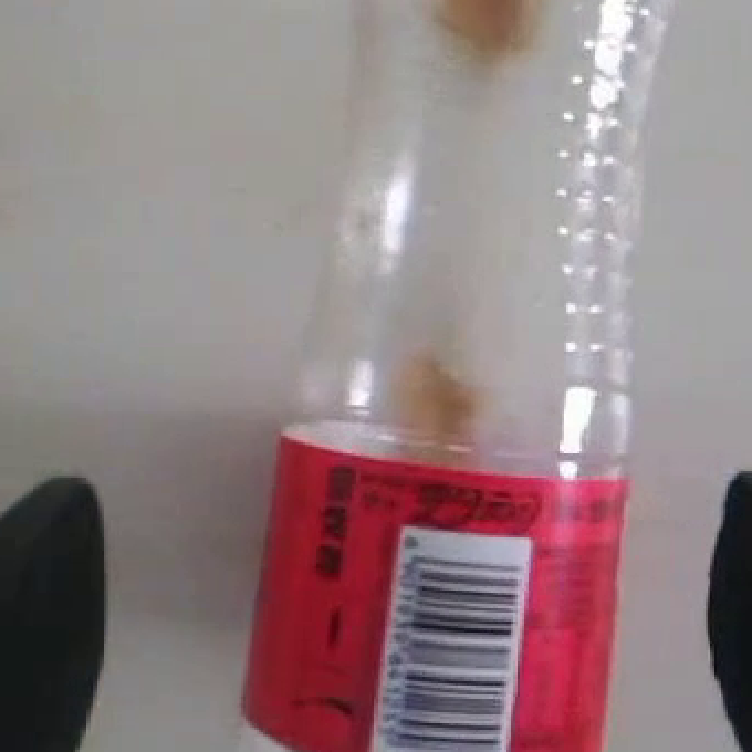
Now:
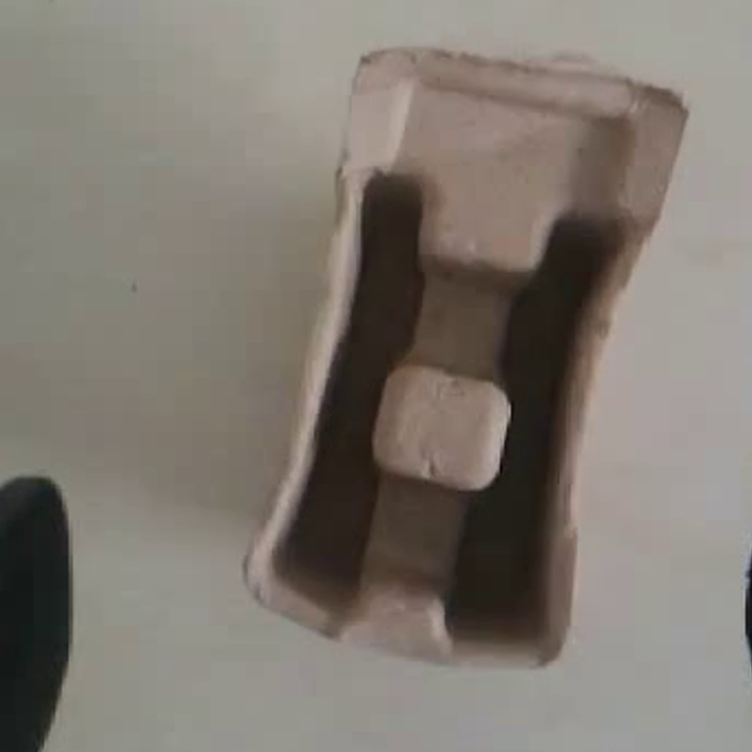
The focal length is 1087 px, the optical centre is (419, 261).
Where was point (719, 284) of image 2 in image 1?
[1, 261]
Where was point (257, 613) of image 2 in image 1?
out of view
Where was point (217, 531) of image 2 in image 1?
out of view
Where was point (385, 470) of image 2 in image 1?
out of view
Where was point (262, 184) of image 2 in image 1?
out of view
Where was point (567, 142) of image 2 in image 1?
out of view
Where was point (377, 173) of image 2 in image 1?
out of view
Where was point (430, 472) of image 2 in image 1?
out of view
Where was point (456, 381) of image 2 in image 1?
out of view
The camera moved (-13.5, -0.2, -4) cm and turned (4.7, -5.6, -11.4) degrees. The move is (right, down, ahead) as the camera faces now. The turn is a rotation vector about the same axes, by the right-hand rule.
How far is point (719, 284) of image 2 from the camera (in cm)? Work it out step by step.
Same point in image 1: (1, 261)
Lens distortion: small
Without the rotation = (1, 261) rotated by (-4.7, 5.6, 11.4) degrees = (117, 279)
Disparity in x = 117 - 719 = -602 px
Pixels from centre = 117 - 419 = -302 px
Depth = (focal length · move right - pixels from centre · move ahead) / disparity = (1087 · (-13.5) - (-302) · (-4)) / (-602) = (-14674.5 - 1208) / (-602) = -15882.5 / (-602) = 26.4 cm
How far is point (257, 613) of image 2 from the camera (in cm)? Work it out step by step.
Same point in image 1: out of view, so can't triangulate
Depth by eye ≈ 25.8 cm
